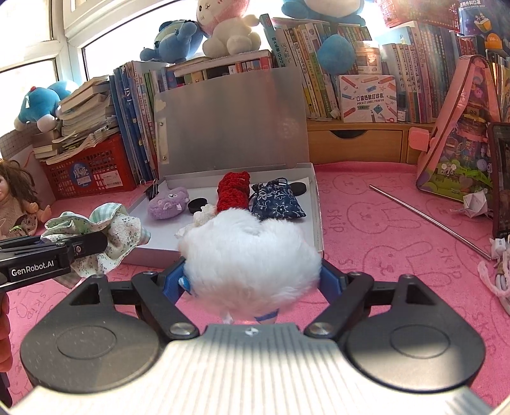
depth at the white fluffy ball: 110 mm.
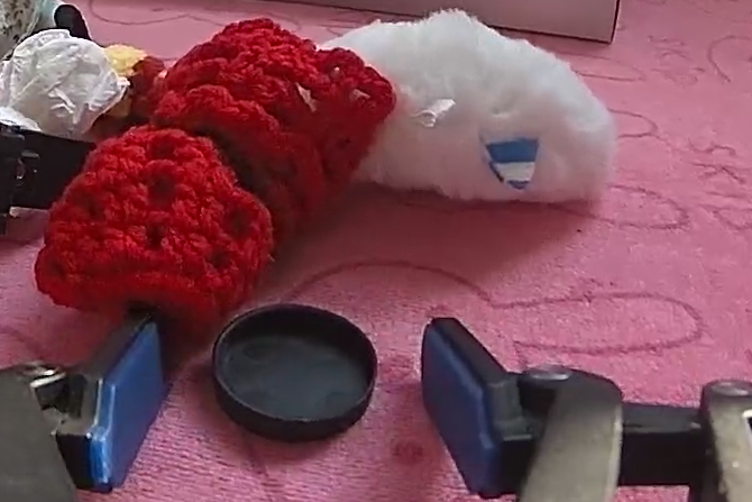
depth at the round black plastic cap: 155 mm.
